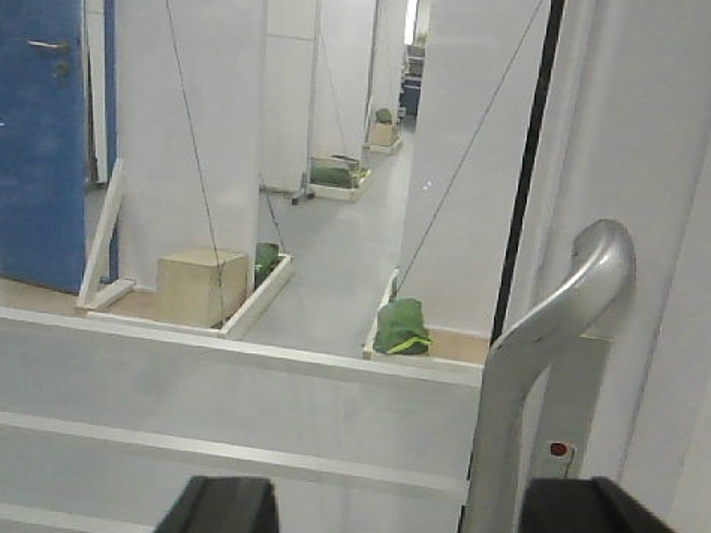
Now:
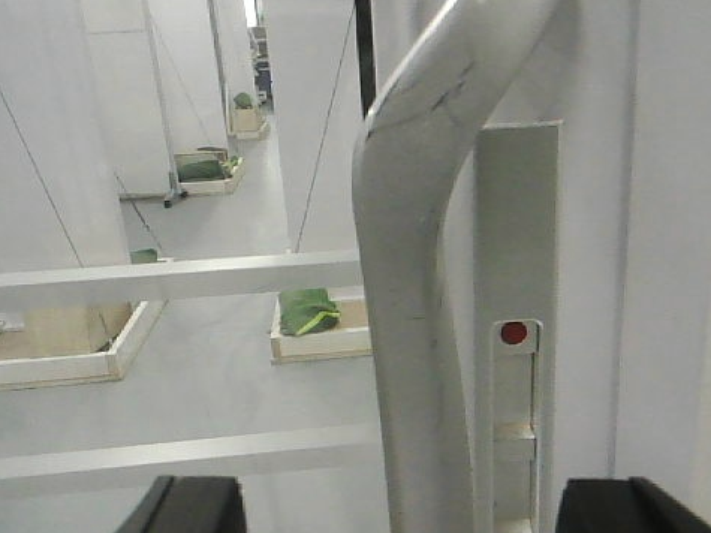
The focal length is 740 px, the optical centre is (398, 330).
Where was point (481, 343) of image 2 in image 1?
[536, 450]
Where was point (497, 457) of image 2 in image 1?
hidden
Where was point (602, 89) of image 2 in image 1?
[640, 327]
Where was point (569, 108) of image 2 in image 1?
[618, 333]
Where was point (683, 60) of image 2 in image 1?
[691, 322]
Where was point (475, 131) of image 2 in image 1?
[555, 352]
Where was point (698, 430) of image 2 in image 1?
out of view
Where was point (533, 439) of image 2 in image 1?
hidden
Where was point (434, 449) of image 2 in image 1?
[495, 511]
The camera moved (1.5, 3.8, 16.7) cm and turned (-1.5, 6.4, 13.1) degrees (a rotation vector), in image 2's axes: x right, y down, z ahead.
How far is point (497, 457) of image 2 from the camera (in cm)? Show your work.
In image 1: hidden, so can't triangulate
Estimated depth ≈ 25.8 cm
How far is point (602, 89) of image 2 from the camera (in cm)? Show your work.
In image 1: (640, 327)
Lens distortion: small
With the camera's turn undone = (640, 327) rotated by (1.5, -6.4, -13.1) degrees = (543, 264)
Parallax in y = 264 − 89 = 175 px
Pixels from centre = 264 − 330 = -66 px
Depth = (focal length × move down − pixels from centre × move ahead) / parallax = (740 × 3.8 − (-66) × 16.7) / 175 = (2812 − (-1102.2)) / 175 = 3914.2 / 175 = 22.4 cm
